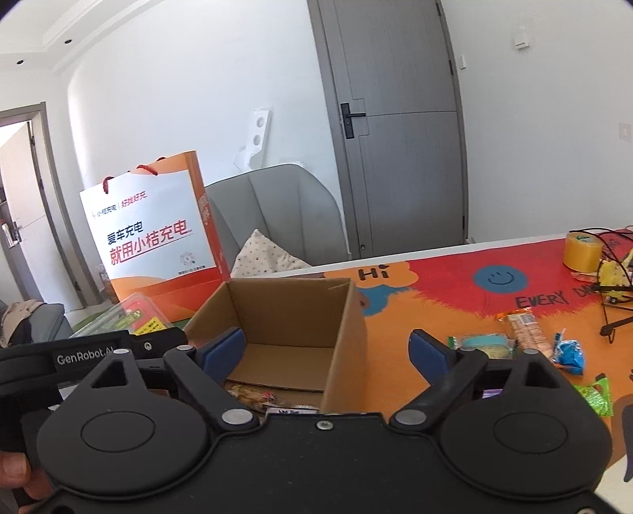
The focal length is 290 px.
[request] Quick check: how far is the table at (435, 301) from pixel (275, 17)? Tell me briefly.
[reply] Approximately 194.9 centimetres.
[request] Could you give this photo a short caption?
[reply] Gripper facing a colorful tabletop
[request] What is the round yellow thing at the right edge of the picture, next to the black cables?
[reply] It looks like a roll of yellow tape.
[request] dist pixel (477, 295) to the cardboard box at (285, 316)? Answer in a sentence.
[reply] The distance is about 27.4 centimetres.
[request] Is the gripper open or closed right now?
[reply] The gripper is open, with its two jaws spread wide apart.
